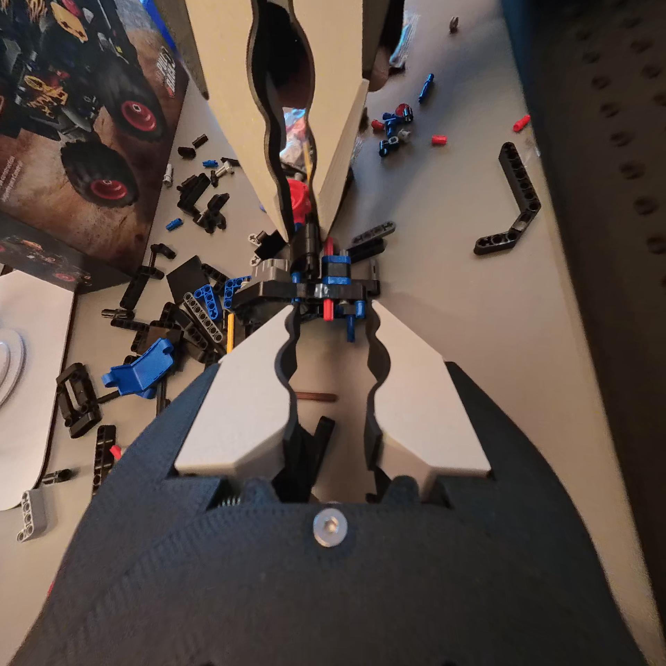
Prompt: Pick the nearer of pixel (x=203, y=436) and pixel (x=204, y=108).
Response: pixel (x=203, y=436)

Prompt: Need depth of pixel (x=35, y=224) from the camera.
Response: around 18.1 centimeters

Prompt: Give me the direct distance from pixel (x=204, y=108) to pixel (x=409, y=393).
Response: around 37.0 centimeters

Prompt: Distance from pixel (x=35, y=224) to pixel (x=3, y=459)?
Response: around 18.8 centimeters

Prompt: What is the direct line distance between pixel (x=618, y=451) and pixel (x=203, y=436)?
Response: around 17.2 centimeters

